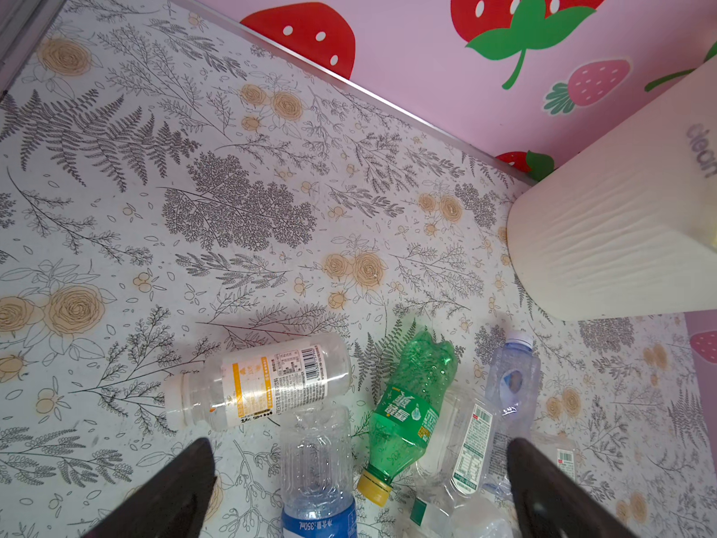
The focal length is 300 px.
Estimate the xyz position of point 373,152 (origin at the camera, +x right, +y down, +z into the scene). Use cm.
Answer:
(2.1, -15.1, 42.8)

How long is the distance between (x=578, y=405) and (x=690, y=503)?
11.31 inches

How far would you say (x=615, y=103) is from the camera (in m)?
0.44

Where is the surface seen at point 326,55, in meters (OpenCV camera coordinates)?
(-0.045, -0.283, 0.442)

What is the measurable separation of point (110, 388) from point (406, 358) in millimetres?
269

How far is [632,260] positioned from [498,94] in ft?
0.91

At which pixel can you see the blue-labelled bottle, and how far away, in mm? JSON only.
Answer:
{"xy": [317, 465], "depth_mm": 240}

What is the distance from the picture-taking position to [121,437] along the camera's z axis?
246 millimetres

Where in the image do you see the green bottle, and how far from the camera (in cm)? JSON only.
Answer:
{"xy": [408, 409], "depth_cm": 28.2}

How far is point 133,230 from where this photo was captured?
0.959ft

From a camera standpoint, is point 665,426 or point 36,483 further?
point 665,426

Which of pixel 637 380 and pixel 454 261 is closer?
pixel 454 261

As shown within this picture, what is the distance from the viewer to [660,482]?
1.530ft

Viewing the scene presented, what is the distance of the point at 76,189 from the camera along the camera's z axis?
0.28 metres

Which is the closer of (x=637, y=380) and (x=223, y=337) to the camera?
(x=223, y=337)

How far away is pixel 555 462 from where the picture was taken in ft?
1.07

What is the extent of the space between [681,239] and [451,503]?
12.79 inches

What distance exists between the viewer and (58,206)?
0.906 feet

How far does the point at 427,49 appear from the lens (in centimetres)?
41.4
